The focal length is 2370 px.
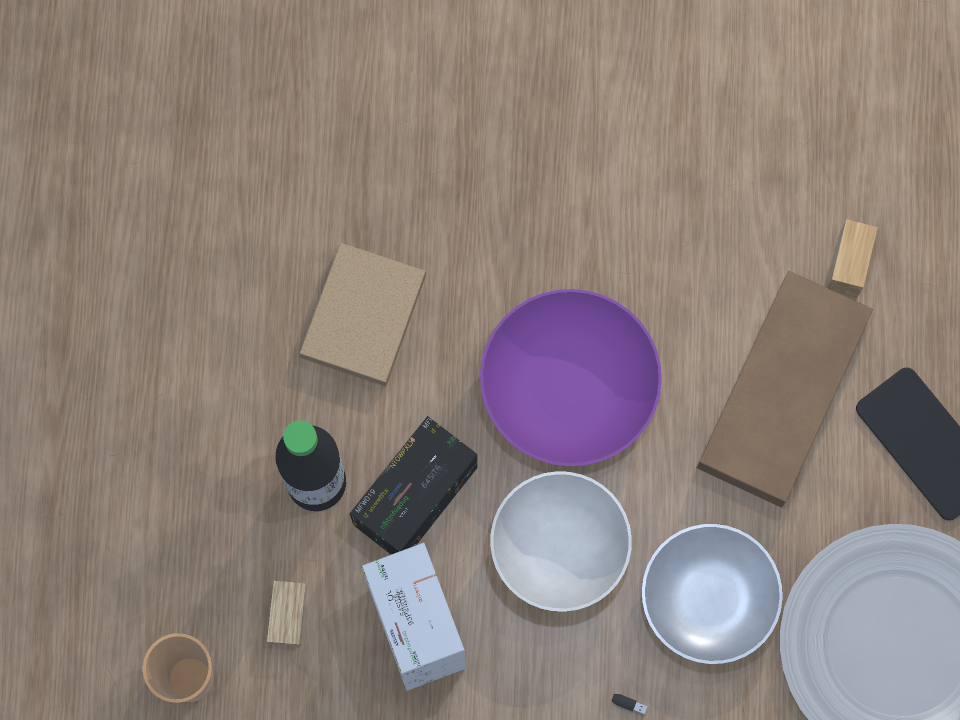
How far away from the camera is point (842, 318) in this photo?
7.810 feet

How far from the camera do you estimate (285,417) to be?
239.1 cm

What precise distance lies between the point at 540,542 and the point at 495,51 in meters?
0.522

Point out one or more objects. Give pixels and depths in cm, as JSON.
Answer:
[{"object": "box", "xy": [785, 389], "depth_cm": 236.4}, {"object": "block", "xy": [852, 258], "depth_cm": 238.8}]

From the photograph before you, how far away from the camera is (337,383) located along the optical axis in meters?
2.399

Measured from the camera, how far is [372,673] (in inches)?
91.82

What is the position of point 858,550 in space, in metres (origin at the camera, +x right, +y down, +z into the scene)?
(0.376, 0.189, 2.347)

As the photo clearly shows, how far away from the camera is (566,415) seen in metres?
2.388

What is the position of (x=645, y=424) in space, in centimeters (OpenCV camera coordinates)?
(16.4, 6.4, 234.5)

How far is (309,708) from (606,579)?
31.8 centimetres

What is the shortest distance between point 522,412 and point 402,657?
0.329 metres

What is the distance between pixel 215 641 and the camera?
2339mm

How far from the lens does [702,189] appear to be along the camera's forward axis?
2.447 m

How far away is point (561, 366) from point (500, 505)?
169mm

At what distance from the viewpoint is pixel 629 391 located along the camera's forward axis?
2.387 metres
